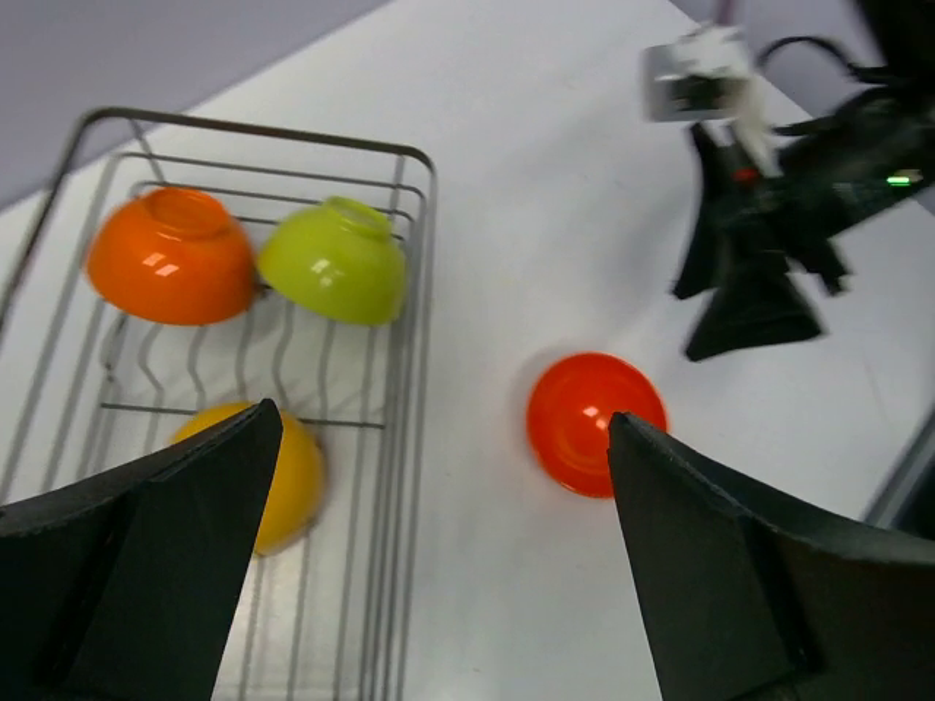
For the gripper to distance itself from the red-orange bowl at pixel (586, 387), does it need to move left or right?
left

If the gripper wants to steer clear of the orange bowl at pixel (170, 259), which way should it move laterally?
right

Toward the lime green bowl at pixel (332, 259): must the orange bowl at pixel (170, 259) shift left or right in the frame?
right

To move the lime green bowl at pixel (332, 259) onto the spot where the dish rack at pixel (102, 383) is, which way and how far in camera left/right, up/down and forward/back? (in meters) Positive means right and up and forward.
[-0.191, -0.086, 0.057]

If we drive the gripper forward 0.42 m, do the fingertips go past the point where they'd be even with the red-orange bowl at pixel (586, 387)? (yes/no)
Yes.

